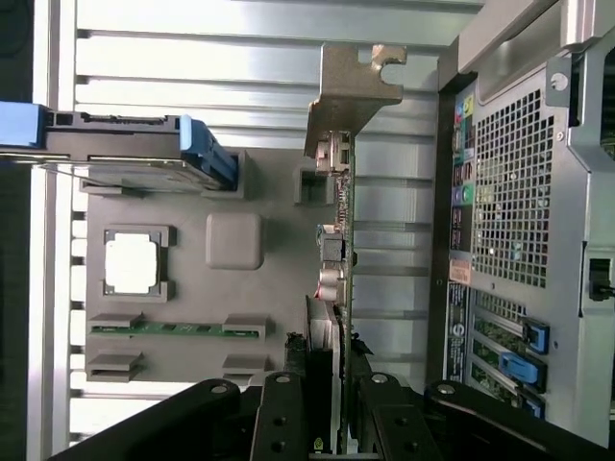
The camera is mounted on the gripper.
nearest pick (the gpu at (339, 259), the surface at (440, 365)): the gpu at (339, 259)
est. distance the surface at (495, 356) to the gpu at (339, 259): 20 centimetres
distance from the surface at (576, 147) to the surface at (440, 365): 21 centimetres
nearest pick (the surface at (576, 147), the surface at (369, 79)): the surface at (369, 79)
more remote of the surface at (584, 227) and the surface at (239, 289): the surface at (239, 289)
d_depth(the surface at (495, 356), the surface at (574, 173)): 9 centimetres
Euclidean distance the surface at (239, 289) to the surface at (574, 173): 25 centimetres
